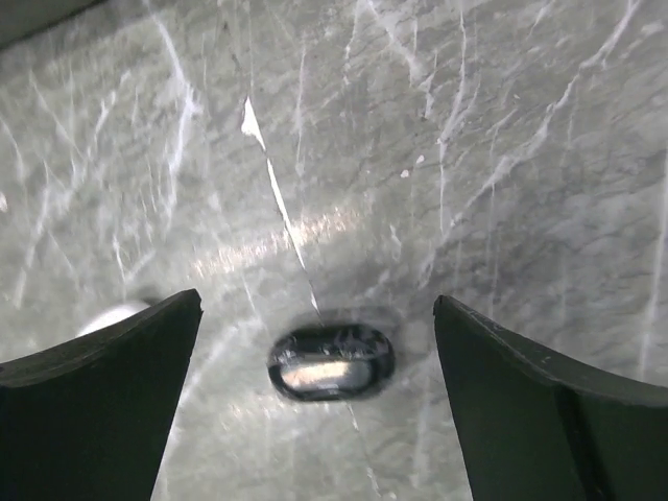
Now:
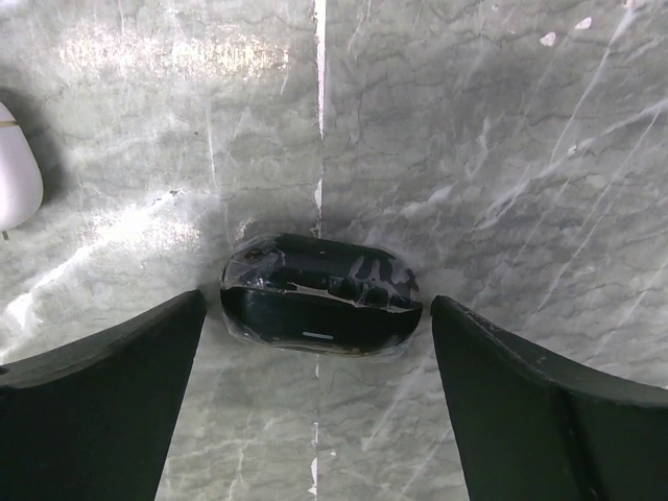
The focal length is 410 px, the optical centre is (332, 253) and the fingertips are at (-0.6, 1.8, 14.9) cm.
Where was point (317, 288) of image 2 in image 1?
[317, 354]
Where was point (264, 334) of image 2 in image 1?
[297, 393]
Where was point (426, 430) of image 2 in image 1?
[456, 456]
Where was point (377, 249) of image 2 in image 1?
[356, 324]
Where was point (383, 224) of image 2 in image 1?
[358, 306]
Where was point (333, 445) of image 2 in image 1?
[390, 487]
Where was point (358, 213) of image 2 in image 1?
[340, 304]
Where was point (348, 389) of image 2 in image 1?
[382, 433]
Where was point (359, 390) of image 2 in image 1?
[390, 432]
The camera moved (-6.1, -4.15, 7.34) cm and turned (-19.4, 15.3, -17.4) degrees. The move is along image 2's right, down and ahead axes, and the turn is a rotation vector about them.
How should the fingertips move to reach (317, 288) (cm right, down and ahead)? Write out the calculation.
In image 1: (317, 354)
Lens distortion: small
Corrected for the turn = (317, 354) rotated by (19.4, -15.3, 17.4) degrees = (196, 189)
Shift in x = 196 - 317 = -121 px
Pixels from centre = 196 - 332 = -136 px
Depth = (focal length * move right - pixels from centre * move ahead) / shift = (410 * (-6.1) - (-136) * 7.34) / (-121) = (-2501 - (-998.24)) / (-121) = -1502.76 / (-121) = 12.4 cm
Right of the camera = (x - centre x) * depth / focal length = (317 - 332) * 12.4 / 410 = -0.5 cm
Down from the camera = (y - centre y) * depth / focal length = (288 - 253) * 12.4 / 410 = 1.1 cm
Offset = (right, down, depth) - fingertips = (-0.5, 1.1, 12.4) - (-0.6, 1.8, 14.9) = (0.1, -0.7, -2.5) cm
If I closed now, would that point be between the fingertips? no
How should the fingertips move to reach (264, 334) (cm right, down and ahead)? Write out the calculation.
In image 1: (297, 393)
Lens distortion: small
Corrected for the turn = (297, 393) rotated by (19.4, -15.3, 17.4) degrees = (166, 221)
Shift in y = 221 - 334 = -113 px
Pixels from centre = 221 - 253 = -32 px
Depth = (focal length * move down - pixels from centre * move ahead) / shift = (410 * (-4.15) - (-32) * 7.34) / (-113) = (-1701.5 - (-234.88)) / (-113) = -1466.62 / (-113) = 13.0 cm
Right of the camera = (x - centre x) * depth / focal length = (264 - 332) * 13.0 / 410 = -2.2 cm
Down from the camera = (y - centre y) * depth / focal length = (334 - 253) * 13.0 / 410 = 2.6 cm
Offset = (right, down, depth) - fingertips = (-2.2, 2.6, 13.0) - (-0.6, 1.8, 14.9) = (-1.6, 0.8, -1.9) cm
If I closed now, would that point be between the fingertips? maybe
